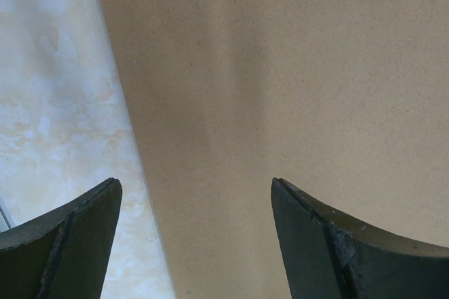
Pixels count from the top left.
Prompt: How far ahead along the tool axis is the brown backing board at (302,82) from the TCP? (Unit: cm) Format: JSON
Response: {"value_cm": 7.3}

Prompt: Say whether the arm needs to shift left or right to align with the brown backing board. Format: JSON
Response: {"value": "right"}

